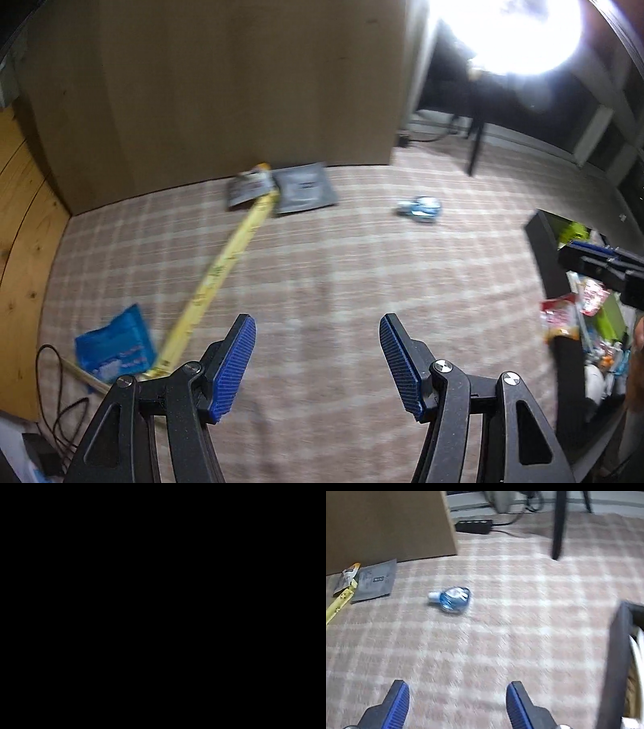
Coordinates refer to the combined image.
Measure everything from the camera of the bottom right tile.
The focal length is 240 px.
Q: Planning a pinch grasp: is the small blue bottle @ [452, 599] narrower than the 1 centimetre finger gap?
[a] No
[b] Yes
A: a
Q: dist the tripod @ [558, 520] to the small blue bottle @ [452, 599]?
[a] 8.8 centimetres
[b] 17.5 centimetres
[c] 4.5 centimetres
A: b
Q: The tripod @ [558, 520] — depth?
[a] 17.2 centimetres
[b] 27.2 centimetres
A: b
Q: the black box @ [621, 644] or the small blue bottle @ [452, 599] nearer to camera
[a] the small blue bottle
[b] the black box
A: b
